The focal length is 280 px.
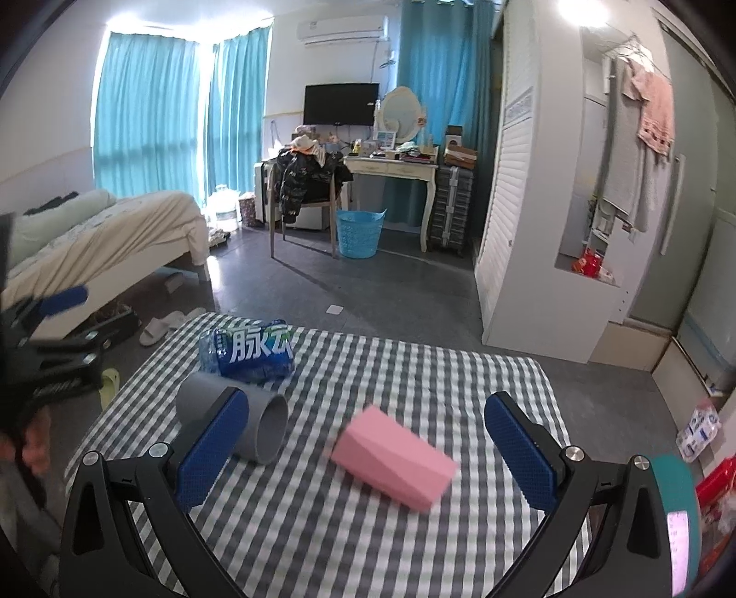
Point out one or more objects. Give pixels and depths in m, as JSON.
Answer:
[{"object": "checked tablecloth", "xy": [414, 368], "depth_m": 0.363}, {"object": "laundry basket", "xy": [359, 233], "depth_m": 1.904}, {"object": "checkered tablecloth", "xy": [368, 529], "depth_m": 0.188}, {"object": "blue bottle", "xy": [249, 352], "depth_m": 0.292}]

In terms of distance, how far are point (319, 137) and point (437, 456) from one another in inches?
111.33

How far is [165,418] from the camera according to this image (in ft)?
0.83

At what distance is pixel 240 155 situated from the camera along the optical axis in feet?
9.10

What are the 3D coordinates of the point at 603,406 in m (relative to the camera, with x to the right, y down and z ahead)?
(1.044, 0.432, 0.877)

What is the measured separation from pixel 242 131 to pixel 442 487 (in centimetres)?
362.7

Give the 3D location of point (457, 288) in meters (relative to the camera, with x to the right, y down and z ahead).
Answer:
(0.564, -0.132, 1.725)

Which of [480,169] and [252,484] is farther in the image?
[480,169]

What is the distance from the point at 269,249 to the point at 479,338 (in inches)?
64.87

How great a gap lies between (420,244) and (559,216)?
1509mm

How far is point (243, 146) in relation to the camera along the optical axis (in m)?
2.71

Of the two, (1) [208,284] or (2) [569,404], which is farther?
(1) [208,284]

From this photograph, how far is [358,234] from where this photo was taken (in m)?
1.90

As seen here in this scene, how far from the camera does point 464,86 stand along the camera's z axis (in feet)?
5.84

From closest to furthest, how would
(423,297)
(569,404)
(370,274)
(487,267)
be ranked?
(569,404) < (487,267) < (423,297) < (370,274)

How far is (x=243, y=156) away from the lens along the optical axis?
2774 mm

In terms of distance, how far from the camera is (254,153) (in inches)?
107.75

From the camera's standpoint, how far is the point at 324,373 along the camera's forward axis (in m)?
0.35
